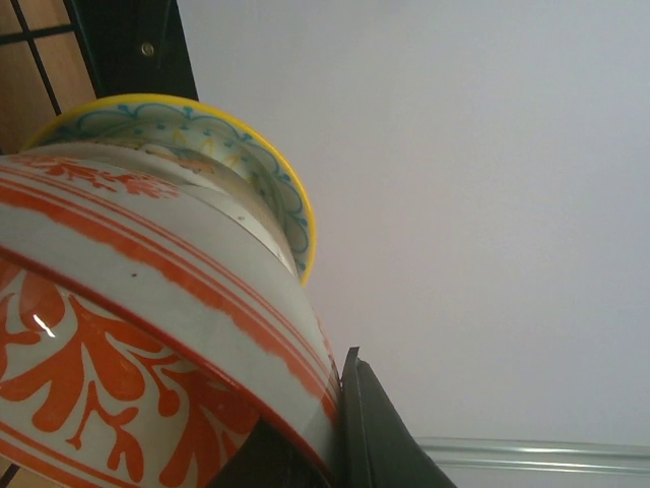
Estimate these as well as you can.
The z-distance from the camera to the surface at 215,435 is 11.9 cm.
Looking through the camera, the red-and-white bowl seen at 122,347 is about 12.2 cm away.
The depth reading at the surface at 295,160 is 30.3 cm.
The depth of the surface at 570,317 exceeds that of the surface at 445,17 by 14.5 cm.
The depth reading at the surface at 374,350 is 44.2 cm.
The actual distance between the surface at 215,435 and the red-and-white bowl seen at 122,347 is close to 3.9 cm.
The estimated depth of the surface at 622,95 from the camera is 25.1 cm.
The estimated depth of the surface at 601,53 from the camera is 23.8 cm.
